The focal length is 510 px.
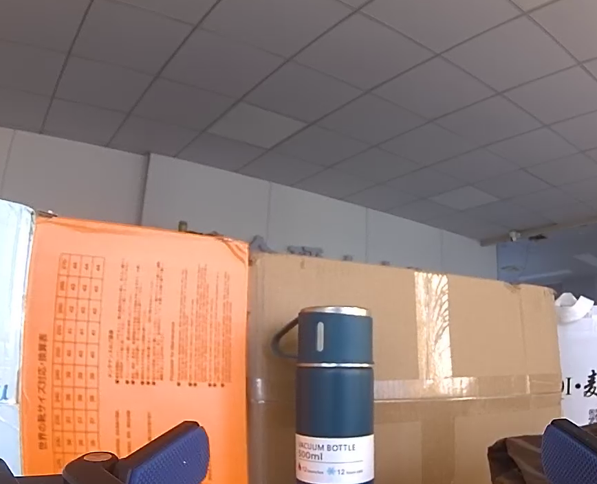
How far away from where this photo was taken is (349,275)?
486 mm

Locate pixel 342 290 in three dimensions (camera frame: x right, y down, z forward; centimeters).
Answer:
(4.1, 4.6, 48.0)

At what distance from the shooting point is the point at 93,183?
372.4cm

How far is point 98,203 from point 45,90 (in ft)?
3.390

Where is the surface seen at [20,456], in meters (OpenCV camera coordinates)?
(-0.189, 0.132, 0.282)

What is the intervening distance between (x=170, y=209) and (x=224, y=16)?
1928 mm

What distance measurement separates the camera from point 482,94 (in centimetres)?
287.5

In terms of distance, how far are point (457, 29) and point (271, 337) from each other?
7.673 ft

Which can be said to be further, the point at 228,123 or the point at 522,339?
the point at 228,123

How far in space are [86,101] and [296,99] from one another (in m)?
1.405

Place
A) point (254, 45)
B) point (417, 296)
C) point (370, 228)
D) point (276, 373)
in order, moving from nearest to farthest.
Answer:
1. point (276, 373)
2. point (417, 296)
3. point (254, 45)
4. point (370, 228)

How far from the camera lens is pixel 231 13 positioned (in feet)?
7.705

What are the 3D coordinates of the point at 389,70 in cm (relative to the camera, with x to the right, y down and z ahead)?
(48.4, -97.5, 275.4)

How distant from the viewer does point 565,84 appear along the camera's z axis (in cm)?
262.3

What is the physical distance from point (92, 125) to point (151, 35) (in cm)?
121.8

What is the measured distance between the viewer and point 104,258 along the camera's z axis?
39.2 centimetres

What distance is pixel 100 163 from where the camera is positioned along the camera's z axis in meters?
3.776

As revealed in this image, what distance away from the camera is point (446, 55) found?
8.374ft

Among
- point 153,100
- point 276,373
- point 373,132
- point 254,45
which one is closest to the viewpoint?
point 276,373

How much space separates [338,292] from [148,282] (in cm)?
17.6

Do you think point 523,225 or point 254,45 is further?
point 523,225

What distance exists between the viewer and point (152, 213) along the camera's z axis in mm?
3906

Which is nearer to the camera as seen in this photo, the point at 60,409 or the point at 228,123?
the point at 60,409
